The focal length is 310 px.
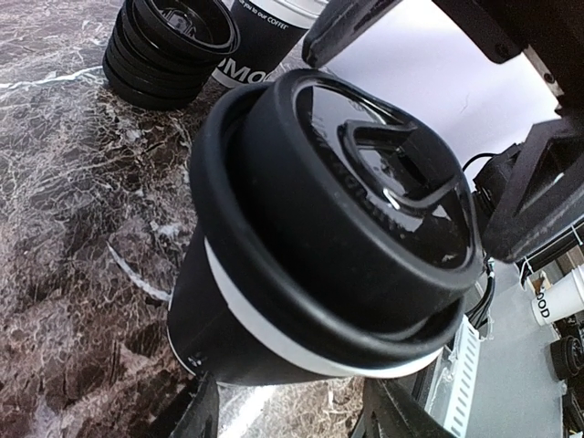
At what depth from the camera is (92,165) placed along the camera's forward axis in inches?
6.65

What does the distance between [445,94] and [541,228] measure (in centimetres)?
53.8

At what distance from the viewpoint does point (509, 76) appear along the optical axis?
419 millimetres

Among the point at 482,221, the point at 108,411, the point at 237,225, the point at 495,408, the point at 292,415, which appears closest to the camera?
the point at 237,225

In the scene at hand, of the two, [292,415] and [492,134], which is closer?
[292,415]

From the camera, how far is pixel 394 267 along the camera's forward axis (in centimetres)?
4.7

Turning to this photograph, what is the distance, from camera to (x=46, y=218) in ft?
0.444

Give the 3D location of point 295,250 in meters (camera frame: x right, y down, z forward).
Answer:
(0.002, 0.005, 0.052)

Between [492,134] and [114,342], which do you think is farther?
[492,134]

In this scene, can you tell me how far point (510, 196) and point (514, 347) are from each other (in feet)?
1.327

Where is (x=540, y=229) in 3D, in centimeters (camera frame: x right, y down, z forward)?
(7.5, 0.3, 7.0)

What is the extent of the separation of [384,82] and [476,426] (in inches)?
22.44

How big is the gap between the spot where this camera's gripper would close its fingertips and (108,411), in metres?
0.088

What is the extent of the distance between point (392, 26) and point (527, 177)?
528 mm

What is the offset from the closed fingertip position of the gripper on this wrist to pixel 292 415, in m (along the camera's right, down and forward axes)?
(0.002, 0.055, 0.060)

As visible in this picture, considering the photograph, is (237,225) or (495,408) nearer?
(237,225)

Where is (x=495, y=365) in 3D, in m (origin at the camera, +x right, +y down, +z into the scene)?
(0.256, 0.175, 0.290)

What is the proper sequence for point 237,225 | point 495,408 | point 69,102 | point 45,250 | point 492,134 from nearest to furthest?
point 237,225 → point 45,250 → point 69,102 → point 495,408 → point 492,134

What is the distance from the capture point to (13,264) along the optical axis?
11.3 centimetres

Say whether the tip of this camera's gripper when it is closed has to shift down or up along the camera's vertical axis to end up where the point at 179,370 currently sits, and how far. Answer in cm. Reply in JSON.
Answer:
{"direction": "down", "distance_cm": 2.0}

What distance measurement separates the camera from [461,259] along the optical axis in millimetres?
62

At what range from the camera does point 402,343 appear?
0.179 feet

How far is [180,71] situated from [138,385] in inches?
7.38

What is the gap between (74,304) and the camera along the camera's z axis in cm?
12.4

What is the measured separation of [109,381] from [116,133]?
0.160 meters

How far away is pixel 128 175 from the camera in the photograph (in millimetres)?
180

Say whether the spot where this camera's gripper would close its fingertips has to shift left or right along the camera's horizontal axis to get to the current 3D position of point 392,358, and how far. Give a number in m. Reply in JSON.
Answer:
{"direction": "right", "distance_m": 0.018}
